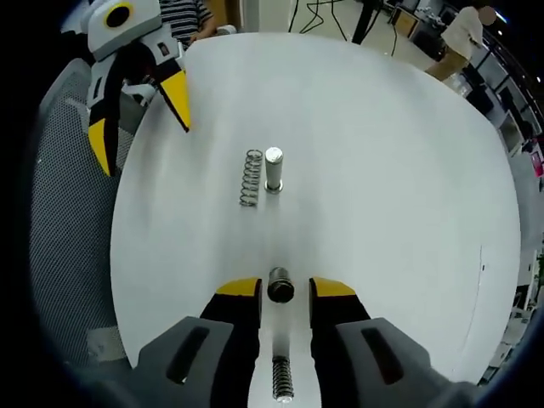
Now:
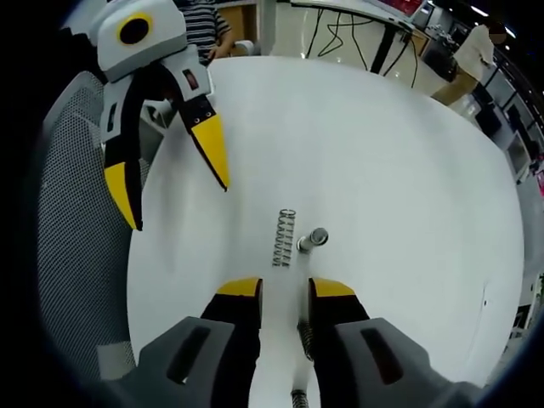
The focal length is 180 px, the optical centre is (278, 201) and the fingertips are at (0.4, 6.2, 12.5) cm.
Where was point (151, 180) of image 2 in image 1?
[133, 150]
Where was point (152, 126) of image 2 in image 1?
[136, 104]
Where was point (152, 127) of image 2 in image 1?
[136, 105]
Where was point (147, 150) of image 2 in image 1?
[131, 124]
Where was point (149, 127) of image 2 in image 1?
[132, 103]
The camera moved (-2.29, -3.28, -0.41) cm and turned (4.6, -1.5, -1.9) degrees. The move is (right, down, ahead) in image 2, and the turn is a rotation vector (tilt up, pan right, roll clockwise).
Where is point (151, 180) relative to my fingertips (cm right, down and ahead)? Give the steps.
Same point in image 1: (133, 150)
Lens distortion: too large to triangulate
Estimated depth ≈ 18.7 cm
Right of the camera ≈ -16.1 cm
Down from the camera ≈ -2.6 cm
From the fingertips = (right, down, depth) - fingertips = (-16.1, -2.6, 18.7) - (0.4, 6.2, 12.5) = (-16.5, -8.8, 6.2) cm
If I closed now, would that point be between the fingertips? no
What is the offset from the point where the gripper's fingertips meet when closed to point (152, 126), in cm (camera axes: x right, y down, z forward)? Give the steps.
Same point in image 1: (136, 104)
Lens distortion: too large to triangulate
Estimated depth ≈ 19.2 cm
Right of the camera ≈ -17.7 cm
Down from the camera ≈ -10.5 cm
From the fingertips = (right, down, depth) - fingertips = (-17.7, -10.5, 19.2) - (0.4, 6.2, 12.5) = (-18.1, -16.7, 6.7) cm
If I closed now, would that point be between the fingertips? no
